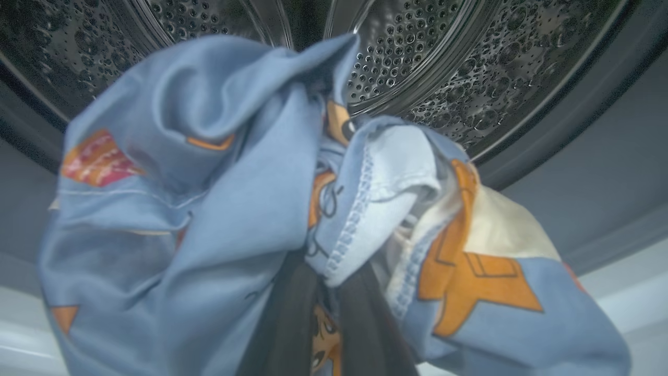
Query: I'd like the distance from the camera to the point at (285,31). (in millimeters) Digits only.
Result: 373
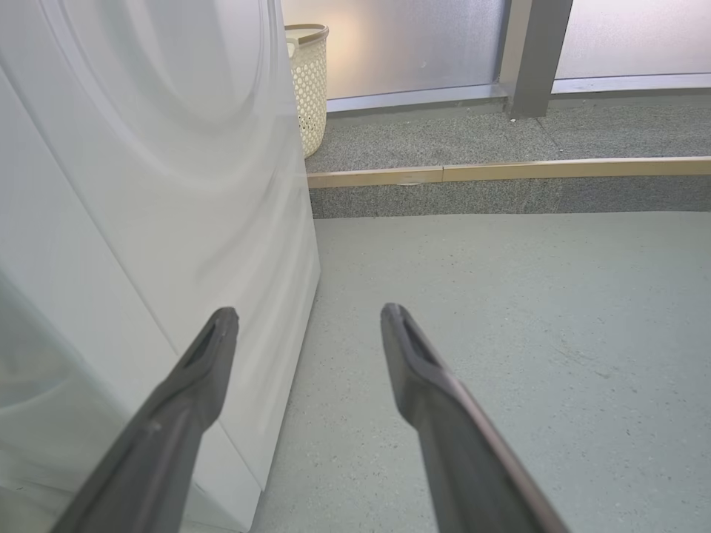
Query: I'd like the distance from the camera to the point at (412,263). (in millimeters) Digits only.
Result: 762
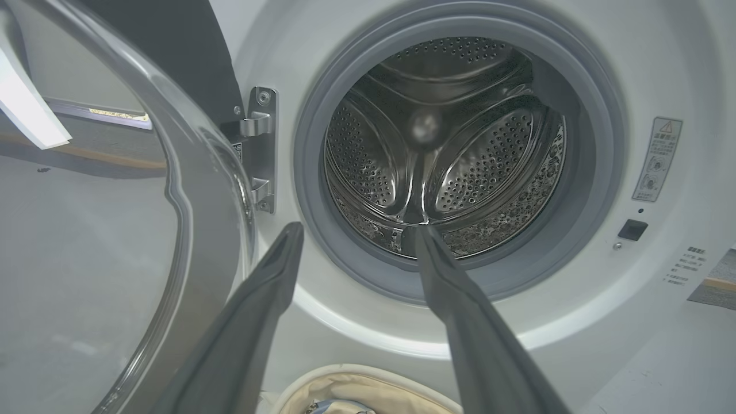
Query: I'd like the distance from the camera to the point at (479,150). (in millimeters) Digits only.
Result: 645
